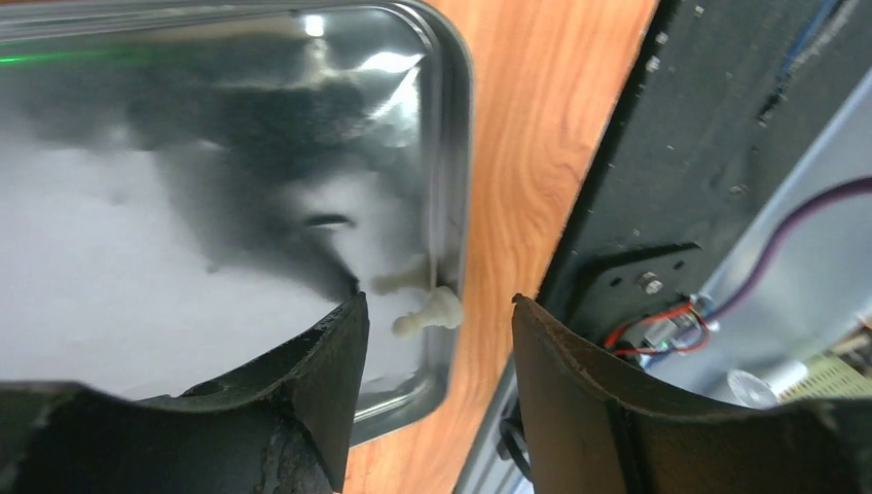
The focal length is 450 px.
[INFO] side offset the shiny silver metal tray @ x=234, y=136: Left: 45 mm
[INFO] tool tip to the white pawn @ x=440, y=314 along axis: 8 mm
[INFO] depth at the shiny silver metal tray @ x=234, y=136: 98 mm
